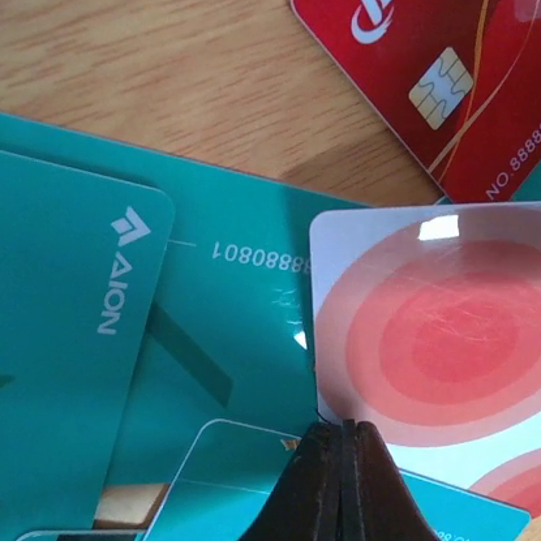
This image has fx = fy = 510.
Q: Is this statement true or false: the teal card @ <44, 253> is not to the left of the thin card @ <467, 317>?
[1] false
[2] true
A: [1]
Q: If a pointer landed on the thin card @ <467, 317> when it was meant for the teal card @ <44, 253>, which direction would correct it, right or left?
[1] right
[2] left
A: [2]
